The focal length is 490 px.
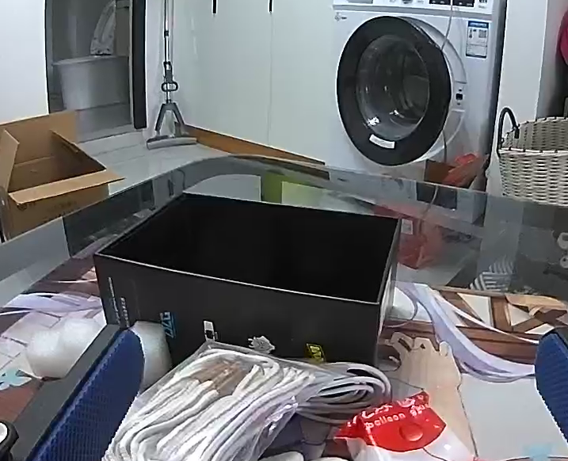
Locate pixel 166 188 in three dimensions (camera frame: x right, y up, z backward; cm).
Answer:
(-16.2, 5.6, -65.7)

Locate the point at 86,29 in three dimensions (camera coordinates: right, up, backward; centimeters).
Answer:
(-100.8, 96.9, -213.5)

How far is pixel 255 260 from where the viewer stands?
0.367 meters

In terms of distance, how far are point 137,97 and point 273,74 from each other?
0.881 metres

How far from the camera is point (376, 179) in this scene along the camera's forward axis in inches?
26.04

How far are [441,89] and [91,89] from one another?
1.792 metres

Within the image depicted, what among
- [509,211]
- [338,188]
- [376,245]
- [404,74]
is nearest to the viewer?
[376,245]

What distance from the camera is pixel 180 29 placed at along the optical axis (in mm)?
2320

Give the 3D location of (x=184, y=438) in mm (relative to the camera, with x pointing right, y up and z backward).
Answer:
(-40, -80, -174)

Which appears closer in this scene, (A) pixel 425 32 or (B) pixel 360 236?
(B) pixel 360 236

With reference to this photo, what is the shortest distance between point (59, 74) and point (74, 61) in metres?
0.099

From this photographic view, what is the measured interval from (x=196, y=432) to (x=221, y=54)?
7.162ft

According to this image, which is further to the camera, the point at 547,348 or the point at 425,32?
the point at 425,32

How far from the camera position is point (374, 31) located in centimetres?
141.0

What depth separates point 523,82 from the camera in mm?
1216

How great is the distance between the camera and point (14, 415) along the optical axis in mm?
242

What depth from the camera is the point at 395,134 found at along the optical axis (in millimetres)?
1468

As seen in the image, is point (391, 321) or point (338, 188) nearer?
point (391, 321)

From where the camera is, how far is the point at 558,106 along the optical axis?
1316 mm

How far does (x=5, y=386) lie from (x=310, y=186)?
518 millimetres

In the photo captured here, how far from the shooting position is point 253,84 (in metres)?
2.058

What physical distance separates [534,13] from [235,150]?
1.484 meters

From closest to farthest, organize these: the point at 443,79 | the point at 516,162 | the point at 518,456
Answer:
the point at 518,456, the point at 516,162, the point at 443,79
